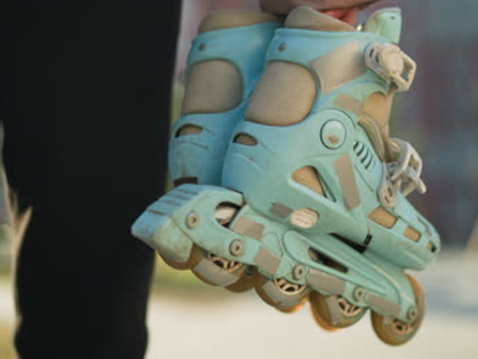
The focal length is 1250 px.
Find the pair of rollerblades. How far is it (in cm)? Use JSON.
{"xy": [298, 170], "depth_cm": 124.7}
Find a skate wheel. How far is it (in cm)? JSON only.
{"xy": [398, 327], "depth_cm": 139.9}
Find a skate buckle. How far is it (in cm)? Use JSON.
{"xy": [401, 173], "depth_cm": 133.1}
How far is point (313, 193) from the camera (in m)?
1.249
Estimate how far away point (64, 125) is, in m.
1.289
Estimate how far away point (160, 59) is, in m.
1.339
